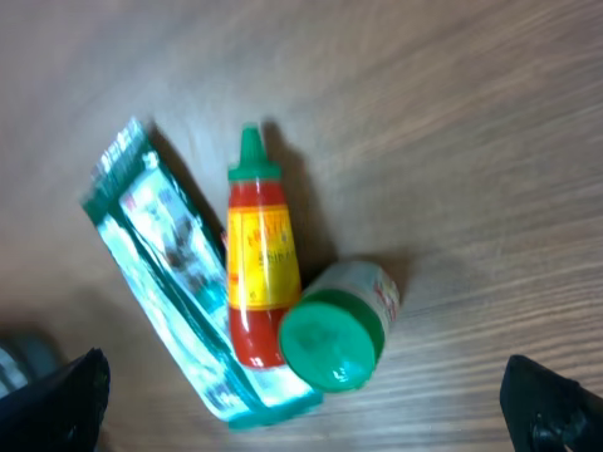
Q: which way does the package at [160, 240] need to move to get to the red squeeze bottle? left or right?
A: Right
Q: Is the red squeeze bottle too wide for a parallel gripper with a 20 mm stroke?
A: Yes
